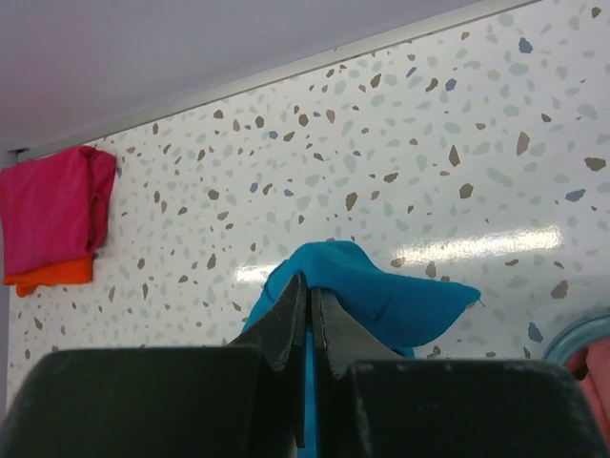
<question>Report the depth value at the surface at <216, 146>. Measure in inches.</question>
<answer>22.8 inches</answer>
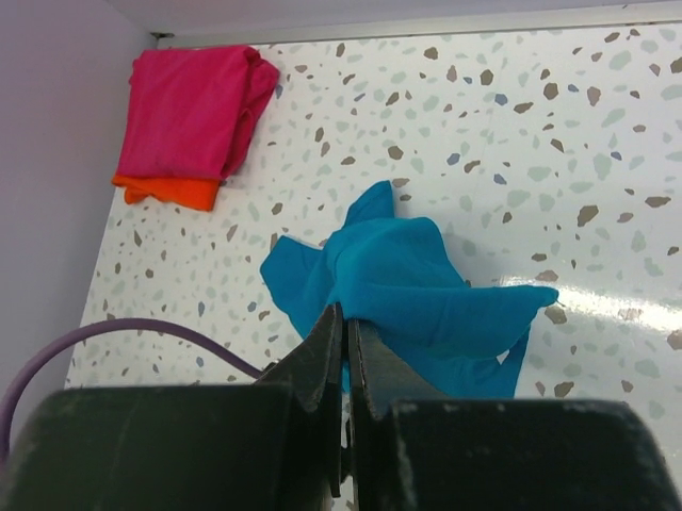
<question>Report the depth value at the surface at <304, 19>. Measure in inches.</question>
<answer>23.0 inches</answer>
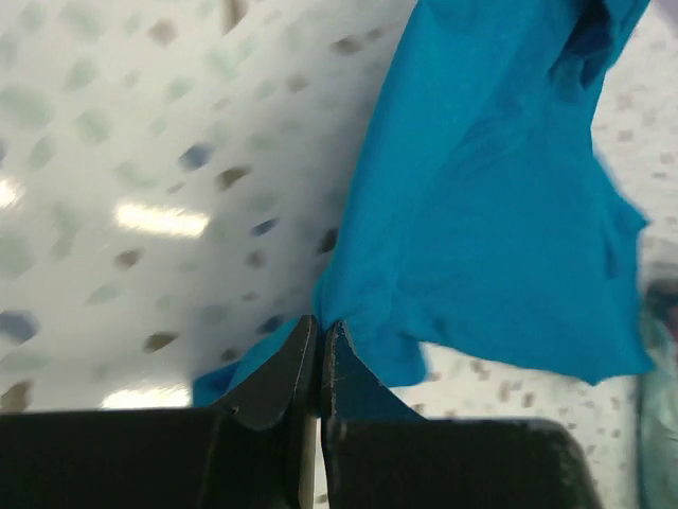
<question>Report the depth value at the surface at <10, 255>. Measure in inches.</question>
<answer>7.0 inches</answer>
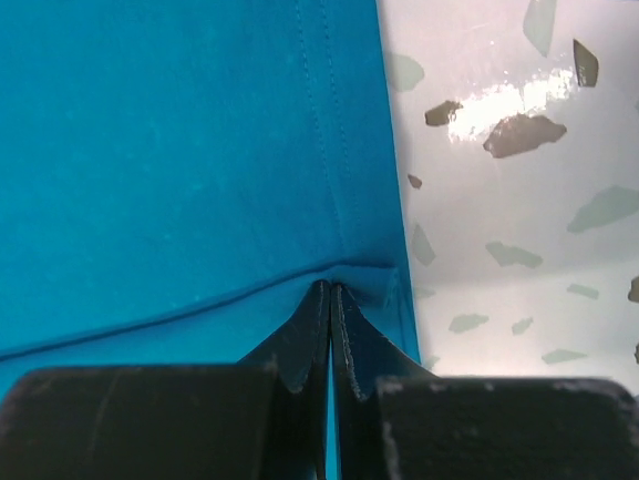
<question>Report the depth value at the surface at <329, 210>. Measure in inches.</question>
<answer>5.7 inches</answer>
